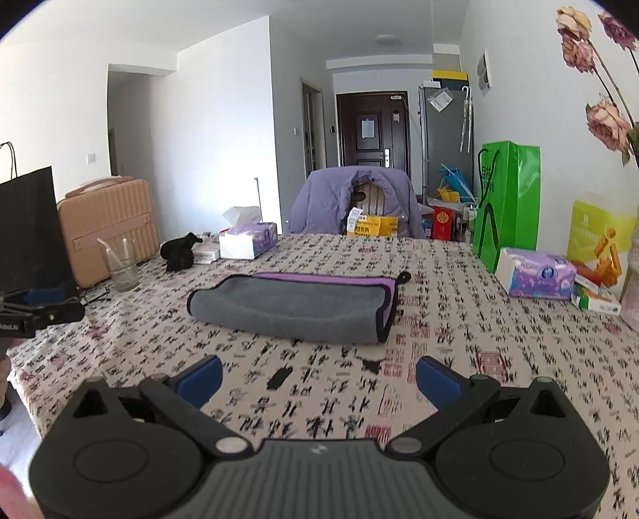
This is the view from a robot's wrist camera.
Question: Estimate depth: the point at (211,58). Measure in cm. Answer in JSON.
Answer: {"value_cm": 244.7}

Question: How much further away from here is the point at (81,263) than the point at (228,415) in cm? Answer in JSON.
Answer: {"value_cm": 27.5}

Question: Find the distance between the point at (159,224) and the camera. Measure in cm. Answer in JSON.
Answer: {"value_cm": 364.7}

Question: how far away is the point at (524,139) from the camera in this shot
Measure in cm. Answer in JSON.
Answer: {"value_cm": 109.5}

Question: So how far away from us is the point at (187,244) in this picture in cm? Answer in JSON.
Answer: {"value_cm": 70.2}

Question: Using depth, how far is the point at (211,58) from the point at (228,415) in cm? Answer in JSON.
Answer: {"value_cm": 367.9}

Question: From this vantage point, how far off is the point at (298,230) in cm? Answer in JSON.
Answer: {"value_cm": 126.6}

